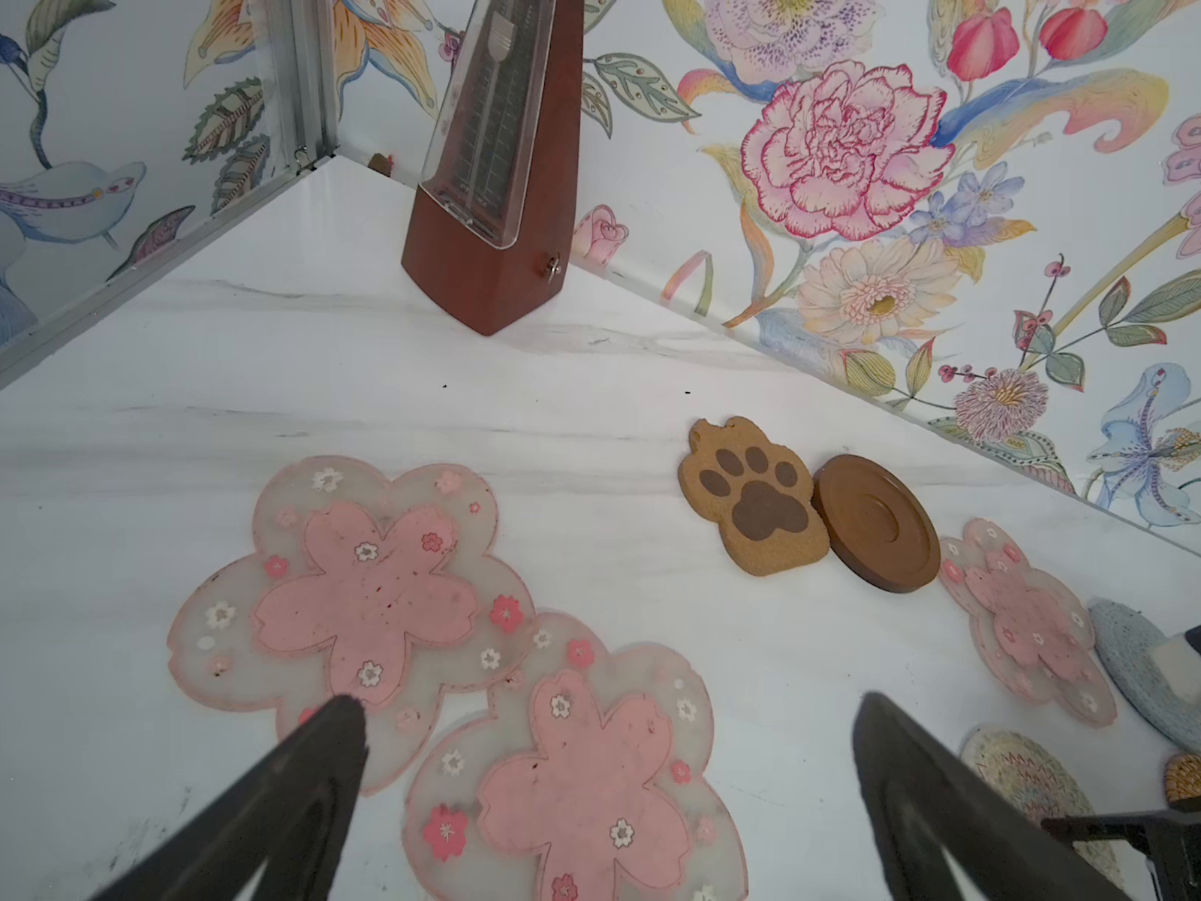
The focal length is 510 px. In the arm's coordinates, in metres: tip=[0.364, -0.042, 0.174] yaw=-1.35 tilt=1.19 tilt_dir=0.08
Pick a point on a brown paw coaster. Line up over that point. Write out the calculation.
Brown paw coaster: at (744, 480)
Spot straight below the gripper: (478, 823)
Gap right in the image ≈ 0.164 m
Gap up in the image ≈ 0.196 m
Image right, in the arm's axes = (cos(yaw), sin(yaw)) = (cos(-1.35), sin(-1.35)) = (0.219, -0.976)
Image up, in the arm's axes = (-sin(yaw), cos(yaw)) = (0.976, 0.219)
Move = gap right × image right + gap up × image up = 0.164 × (0.219, -0.976) + 0.196 × (0.976, 0.219) = (0.227, -0.117) m
Target = tip + move = (0.364, -0.042) + (0.227, -0.117) = (0.591, -0.159) m
Length of the move = √(0.227² + (-0.117)²) = 0.255 m
Lined up to begin with (within 0.02 m)? 0.255 ≥ 0.02, so no
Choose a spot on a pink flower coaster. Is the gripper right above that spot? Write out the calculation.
Pink flower coaster: at (369, 605)
Spot straight below the gripper: (478, 823)
Gap right in the image ≈ -0.065 m
Gap up in the image ≈ 0.080 m
Image right, in the arm's axes = (cos(yaw), sin(yaw)) = (cos(-1.35), sin(-1.35)) = (0.219, -0.976)
Image up, in the arm's axes = (-sin(yaw), cos(yaw)) = (0.976, 0.219)
Move = gap right × image right + gap up × image up = -0.065 × (0.219, -0.976) + 0.080 × (0.976, 0.219) = (0.064, 0.081) m
Target = tip + move = (0.364, -0.042) + (0.064, 0.081) = (0.428, 0.039) m
Length of the move = √(0.064² + 0.081²) = 0.103 m
Lined up (within 0.02 m)? 0.103 ≥ 0.02, so no
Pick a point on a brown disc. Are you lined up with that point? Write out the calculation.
Brown disc: at (880, 527)
Spot straight below the gripper: (478, 823)
Gap right in the image ≈ 0.282 m
Gap up in the image ≈ 0.180 m
Image right, in the arm's axes = (cos(yaw), sin(yaw)) = (cos(-1.35), sin(-1.35)) = (0.219, -0.976)
Image up, in the arm's axes = (-sin(yaw), cos(yaw)) = (0.976, 0.219)
Move = gap right × image right + gap up × image up = 0.282 × (0.219, -0.976) + 0.180 × (0.976, 0.219) = (0.237, -0.236) m
Target = tip + move = (0.364, -0.042) + (0.237, -0.236) = (0.601, -0.278) m
Length of the move = √(0.237² + (-0.236)²) = 0.334 m
Lined up (within 0.02 m)? 0.334 ≥ 0.02, so no
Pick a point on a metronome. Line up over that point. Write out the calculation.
Metronome: at (494, 214)
Spot straight below the gripper: (478, 823)
Gap right in the image ≈ -0.047 m (measured in the arm's xy plane; from this camera angle, the point appears right of the landing spot)
Gap up in the image ≈ 0.298 m
Image right, in the arm's axes = (cos(yaw), sin(yaw)) = (cos(-1.35), sin(-1.35)) = (0.219, -0.976)
Image up, in the arm's axes = (-sin(yaw), cos(yaw)) = (0.976, 0.219)
Move = gap right × image right + gap up × image up = -0.047 × (0.219, -0.976) + 0.298 × (0.976, 0.219) = (0.281, 0.111) m
Target = tip + move = (0.364, -0.042) + (0.281, 0.111) = (0.645, 0.069) m
Length of the move = √(0.281² + 0.111²) = 0.302 m
Lined up to begin with (within 0.02 m)? 0.302 ≥ 0.02, so no
